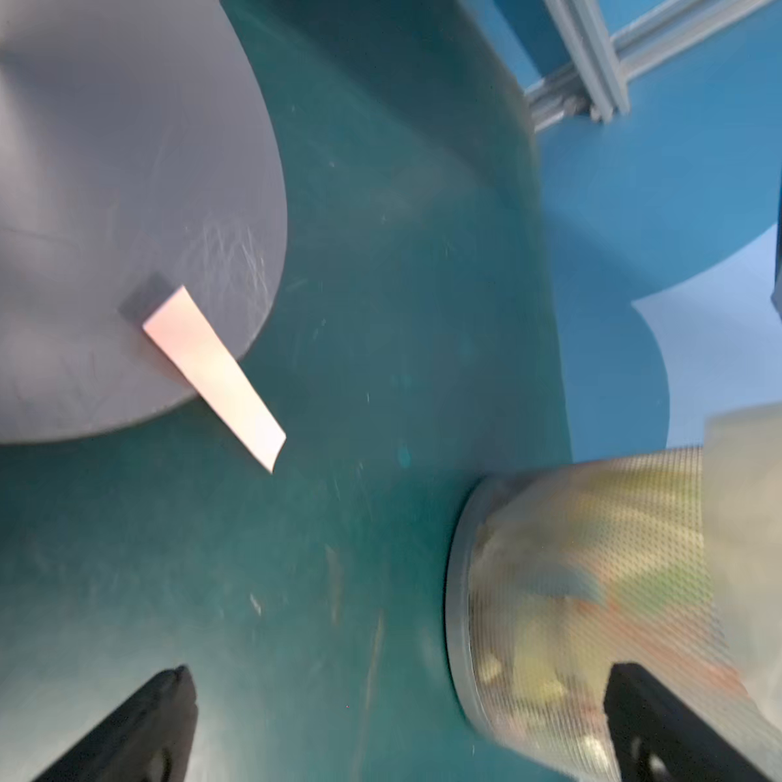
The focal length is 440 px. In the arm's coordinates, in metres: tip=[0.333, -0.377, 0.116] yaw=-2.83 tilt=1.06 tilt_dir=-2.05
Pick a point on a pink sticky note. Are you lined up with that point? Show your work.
Pink sticky note: pixel (212, 378)
Going straight down, the gripper lands at: (187, 603)
Offset right in the image ≈ -0.004 m
Offset up in the image ≈ 0.074 m
Image right, in the arm's axes = (cos(yaw), sin(yaw)) = (cos(-2.83), sin(-2.83)) = (-0.952, -0.307)
Image up, in the arm's axes = (-sin(yaw), cos(yaw)) = (0.307, -0.952)
Move = offset right * image right + offset up * image up = -0.004 * (-0.952, -0.307) + 0.074 * (0.307, -0.952) = (0.027, -0.069) m
New position = tip + move = (0.333, -0.377) + (0.027, -0.069) = (0.360, -0.446) m
Length of the move = sqrt(0.027^2 + (-0.069)^2) = 0.074 m
Lined up (within 0.02 m)? 0.074 >= 0.02, so no
